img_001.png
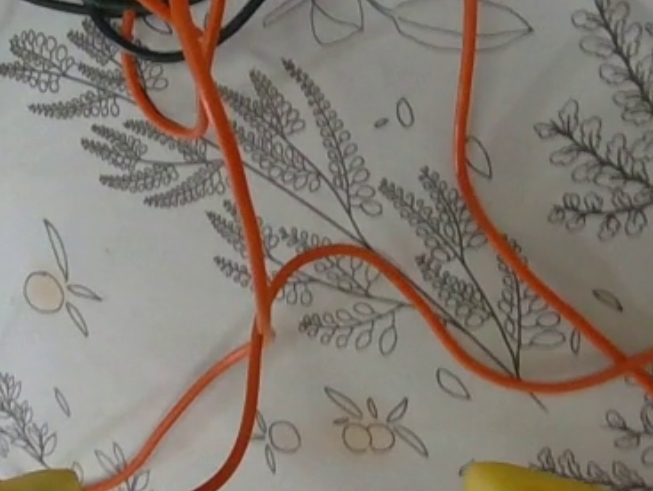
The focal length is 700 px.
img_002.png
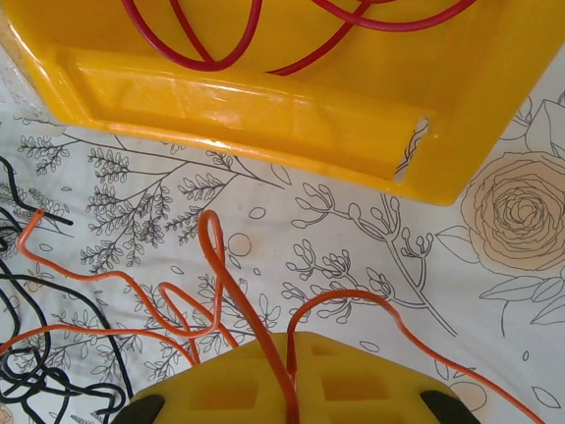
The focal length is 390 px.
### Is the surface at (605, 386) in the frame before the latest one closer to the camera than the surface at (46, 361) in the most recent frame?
yes

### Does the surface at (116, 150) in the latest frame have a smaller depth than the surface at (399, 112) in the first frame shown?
no

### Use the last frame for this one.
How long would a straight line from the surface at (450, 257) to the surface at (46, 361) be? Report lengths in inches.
6.7 inches

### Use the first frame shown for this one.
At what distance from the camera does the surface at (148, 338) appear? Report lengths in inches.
4.9 inches

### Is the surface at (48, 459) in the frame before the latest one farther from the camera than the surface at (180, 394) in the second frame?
yes

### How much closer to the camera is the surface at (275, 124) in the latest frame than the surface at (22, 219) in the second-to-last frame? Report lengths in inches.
1.2 inches

